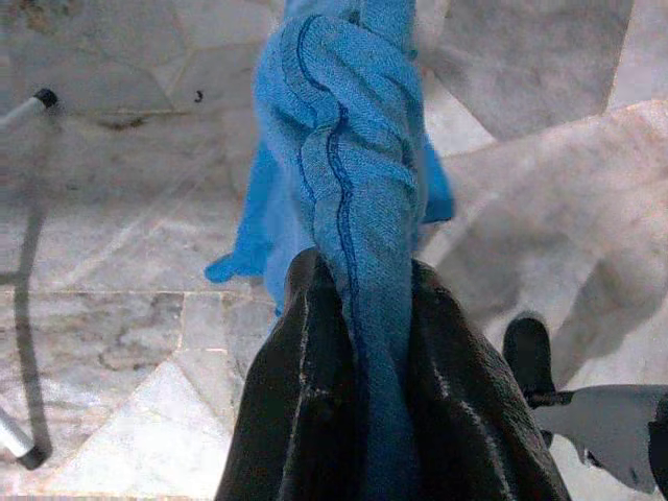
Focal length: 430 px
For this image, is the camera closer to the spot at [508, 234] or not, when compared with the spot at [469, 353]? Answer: no
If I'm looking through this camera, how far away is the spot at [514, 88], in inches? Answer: 28.2
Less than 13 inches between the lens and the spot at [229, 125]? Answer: no
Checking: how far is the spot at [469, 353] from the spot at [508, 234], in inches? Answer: 26.4
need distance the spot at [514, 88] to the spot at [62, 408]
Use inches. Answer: 35.0
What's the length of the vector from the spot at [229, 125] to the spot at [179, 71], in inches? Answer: 5.3
